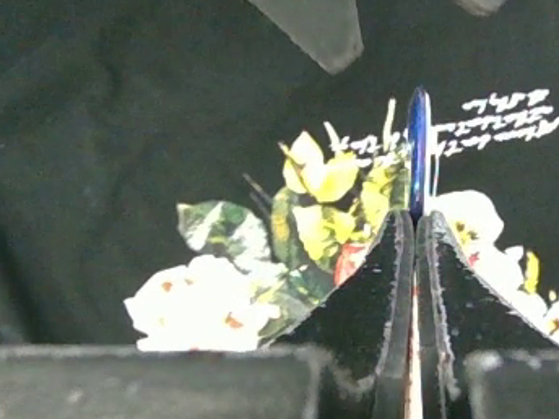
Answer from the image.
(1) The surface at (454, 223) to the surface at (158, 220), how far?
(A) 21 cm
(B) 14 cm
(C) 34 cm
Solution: (B)
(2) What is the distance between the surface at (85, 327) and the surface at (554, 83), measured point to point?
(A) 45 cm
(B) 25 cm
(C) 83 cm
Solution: (B)
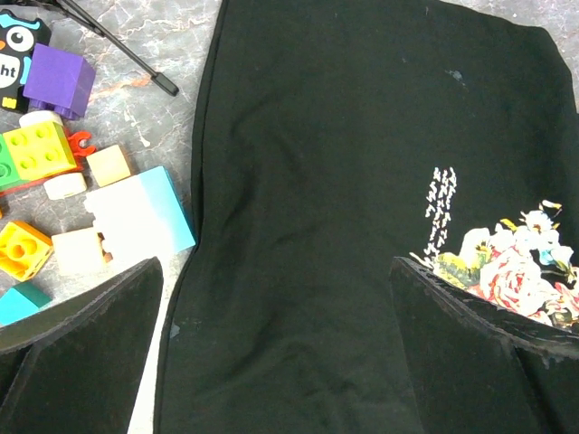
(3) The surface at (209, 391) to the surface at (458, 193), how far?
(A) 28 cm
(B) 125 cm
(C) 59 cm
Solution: (A)
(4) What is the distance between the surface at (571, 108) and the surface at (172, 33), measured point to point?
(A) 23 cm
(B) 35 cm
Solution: (B)
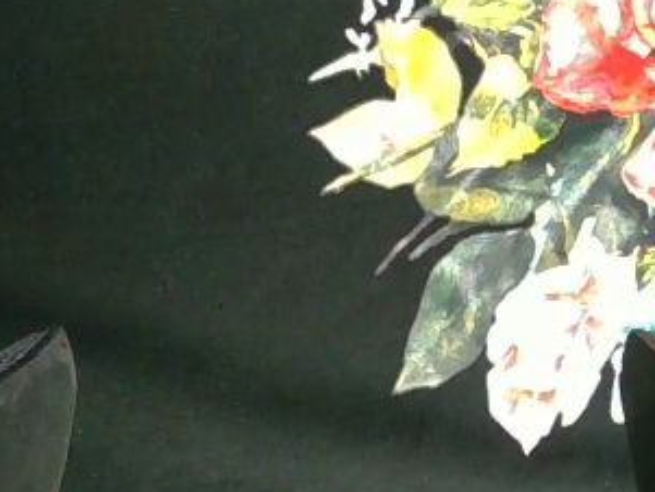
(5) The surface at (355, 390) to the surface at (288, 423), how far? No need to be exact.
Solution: 2 cm
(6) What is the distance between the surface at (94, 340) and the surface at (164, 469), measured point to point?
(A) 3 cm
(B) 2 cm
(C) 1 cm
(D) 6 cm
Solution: (A)
